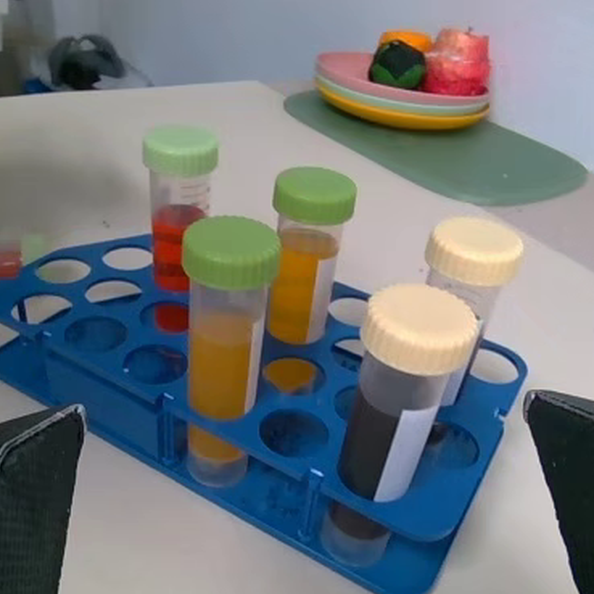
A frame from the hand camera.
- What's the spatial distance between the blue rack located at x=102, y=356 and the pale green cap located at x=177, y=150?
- I get 9.7 centimeters.
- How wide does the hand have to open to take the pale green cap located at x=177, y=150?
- Around 3.3 centimeters across.
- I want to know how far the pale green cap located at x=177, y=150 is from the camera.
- 28.5 centimeters from the camera.
